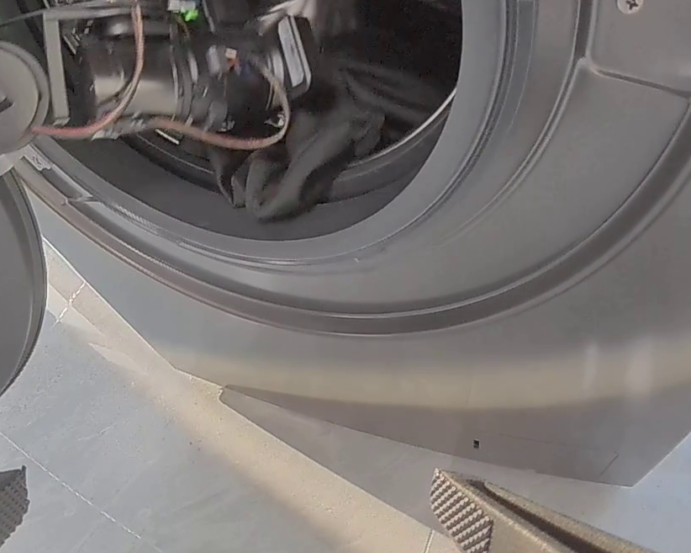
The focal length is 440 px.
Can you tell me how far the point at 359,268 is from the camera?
0.825 ft

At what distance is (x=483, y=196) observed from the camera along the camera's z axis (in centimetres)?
18.4

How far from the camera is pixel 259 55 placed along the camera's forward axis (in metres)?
0.25

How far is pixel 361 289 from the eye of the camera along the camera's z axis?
0.889ft

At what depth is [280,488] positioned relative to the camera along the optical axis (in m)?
0.49

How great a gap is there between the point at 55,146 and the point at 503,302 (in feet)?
1.01

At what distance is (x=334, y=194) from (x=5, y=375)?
36.5cm

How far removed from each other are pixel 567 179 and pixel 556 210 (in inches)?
0.64

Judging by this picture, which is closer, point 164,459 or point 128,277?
point 128,277

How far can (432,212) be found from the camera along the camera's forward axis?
199mm

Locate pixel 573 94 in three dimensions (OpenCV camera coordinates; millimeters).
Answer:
(79, -58, 138)

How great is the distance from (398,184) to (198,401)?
1.563 ft

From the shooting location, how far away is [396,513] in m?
0.45

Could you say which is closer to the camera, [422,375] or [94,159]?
[94,159]

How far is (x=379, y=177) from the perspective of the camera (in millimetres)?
264

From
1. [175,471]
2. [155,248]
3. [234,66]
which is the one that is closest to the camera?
[234,66]

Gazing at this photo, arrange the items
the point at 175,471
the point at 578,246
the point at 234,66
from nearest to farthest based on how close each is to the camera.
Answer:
the point at 578,246 → the point at 234,66 → the point at 175,471

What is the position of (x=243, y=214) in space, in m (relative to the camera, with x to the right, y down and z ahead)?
(-0.071, -0.044, 0.302)

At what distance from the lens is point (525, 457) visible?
40.1 cm

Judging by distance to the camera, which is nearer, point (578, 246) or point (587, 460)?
point (578, 246)

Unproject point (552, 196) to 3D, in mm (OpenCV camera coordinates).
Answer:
(84, -30, 173)

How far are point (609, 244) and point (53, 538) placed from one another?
2.338 ft

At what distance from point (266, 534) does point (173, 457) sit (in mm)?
174
